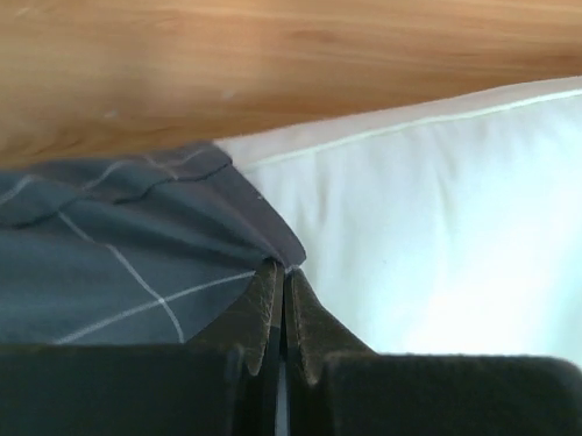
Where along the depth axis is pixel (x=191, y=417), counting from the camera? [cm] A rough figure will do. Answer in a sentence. From the lens, pixel (x=191, y=417) is about 3 cm away.
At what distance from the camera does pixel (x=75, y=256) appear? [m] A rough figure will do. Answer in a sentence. Relative to the camera, pixel (x=75, y=256) sits at a depth of 0.18 m.
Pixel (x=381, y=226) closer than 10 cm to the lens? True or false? false
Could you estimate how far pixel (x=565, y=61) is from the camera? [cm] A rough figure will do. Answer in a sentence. From where the picture was taken, pixel (x=565, y=61) is about 27 cm away.
